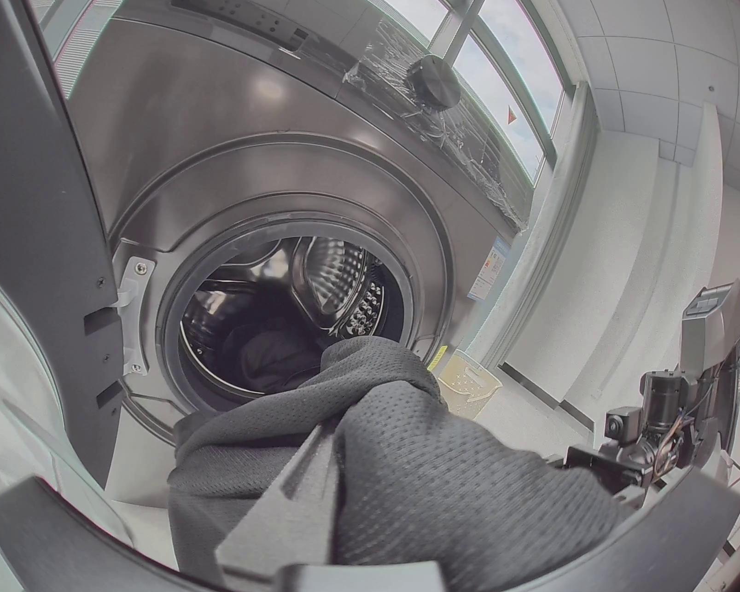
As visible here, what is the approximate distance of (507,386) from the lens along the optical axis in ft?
6.164

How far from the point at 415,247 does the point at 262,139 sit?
200mm

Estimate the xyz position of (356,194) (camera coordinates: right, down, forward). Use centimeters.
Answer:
(-1.3, -9.8, 21.9)

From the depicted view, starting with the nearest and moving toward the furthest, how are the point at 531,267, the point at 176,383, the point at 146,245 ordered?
the point at 146,245 < the point at 176,383 < the point at 531,267

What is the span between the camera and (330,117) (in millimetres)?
167

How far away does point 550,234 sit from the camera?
1635 mm

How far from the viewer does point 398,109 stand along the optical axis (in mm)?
183

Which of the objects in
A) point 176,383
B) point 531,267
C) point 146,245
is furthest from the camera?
point 531,267

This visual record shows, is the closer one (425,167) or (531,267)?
(425,167)

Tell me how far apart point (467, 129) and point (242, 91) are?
0.772 ft

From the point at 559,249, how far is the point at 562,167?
74.6cm

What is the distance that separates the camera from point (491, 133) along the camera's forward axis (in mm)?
257

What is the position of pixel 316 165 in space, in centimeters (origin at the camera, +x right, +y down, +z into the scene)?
(-4.6, -11.3, 18.7)

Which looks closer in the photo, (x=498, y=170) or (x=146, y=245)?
(x=146, y=245)

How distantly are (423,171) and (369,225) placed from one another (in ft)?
0.273

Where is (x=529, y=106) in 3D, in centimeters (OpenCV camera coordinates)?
(120.1, -137.2, 125.4)

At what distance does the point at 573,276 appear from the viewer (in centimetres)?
185.9

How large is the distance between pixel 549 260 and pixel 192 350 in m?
2.439

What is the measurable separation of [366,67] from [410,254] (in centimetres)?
20.2

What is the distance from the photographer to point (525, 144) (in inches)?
57.84

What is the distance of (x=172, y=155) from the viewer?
126 mm

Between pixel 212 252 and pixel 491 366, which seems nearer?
pixel 212 252

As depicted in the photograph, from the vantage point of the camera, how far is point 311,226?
0.206m
